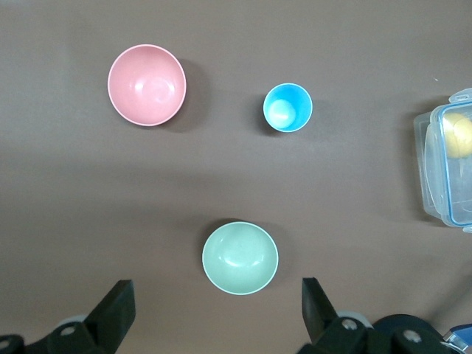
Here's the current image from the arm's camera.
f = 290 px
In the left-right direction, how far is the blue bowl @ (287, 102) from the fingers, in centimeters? Right 10.6 centimeters.
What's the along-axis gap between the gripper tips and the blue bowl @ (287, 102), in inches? 14.9 inches.
